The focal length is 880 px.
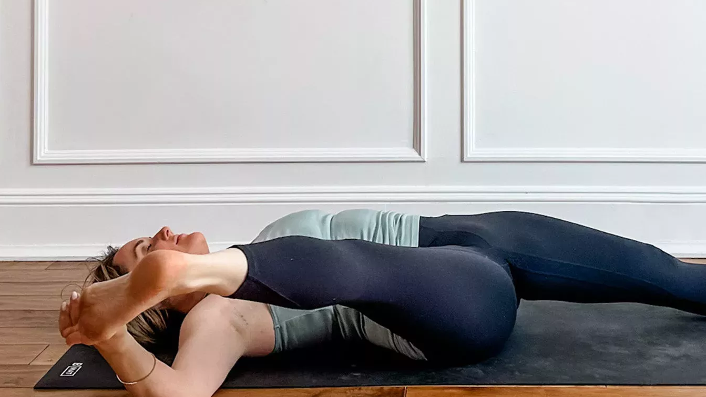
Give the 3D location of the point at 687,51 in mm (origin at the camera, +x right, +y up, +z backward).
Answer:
(974, 429, -2465)

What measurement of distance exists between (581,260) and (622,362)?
202mm

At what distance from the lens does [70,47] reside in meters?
2.65

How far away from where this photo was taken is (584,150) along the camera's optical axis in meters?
2.52

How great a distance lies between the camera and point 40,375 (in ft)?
5.46

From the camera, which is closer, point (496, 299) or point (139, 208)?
point (496, 299)

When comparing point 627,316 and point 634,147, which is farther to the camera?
point 634,147

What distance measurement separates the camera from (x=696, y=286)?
1.68 m

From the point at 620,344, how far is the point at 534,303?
33 centimetres

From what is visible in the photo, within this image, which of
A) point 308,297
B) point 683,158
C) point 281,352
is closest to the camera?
point 308,297

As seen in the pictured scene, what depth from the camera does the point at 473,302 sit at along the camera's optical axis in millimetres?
1430

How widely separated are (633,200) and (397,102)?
0.75m

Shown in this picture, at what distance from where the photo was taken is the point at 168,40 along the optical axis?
2.61 meters

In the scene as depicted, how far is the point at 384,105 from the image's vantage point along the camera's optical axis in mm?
2577

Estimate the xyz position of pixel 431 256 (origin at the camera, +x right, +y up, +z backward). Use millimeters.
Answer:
(127, -93, -1400)

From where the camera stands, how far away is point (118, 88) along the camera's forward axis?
2640 millimetres

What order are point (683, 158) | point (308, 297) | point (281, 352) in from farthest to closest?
point (683, 158), point (281, 352), point (308, 297)

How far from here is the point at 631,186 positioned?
8.23ft

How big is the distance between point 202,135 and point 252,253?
1.45 meters

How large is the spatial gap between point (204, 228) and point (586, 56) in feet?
4.03

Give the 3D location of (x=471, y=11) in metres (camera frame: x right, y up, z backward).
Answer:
(0.35, 0.54, -2.52)

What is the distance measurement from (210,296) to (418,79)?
3.84 feet

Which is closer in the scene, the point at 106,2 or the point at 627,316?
the point at 627,316
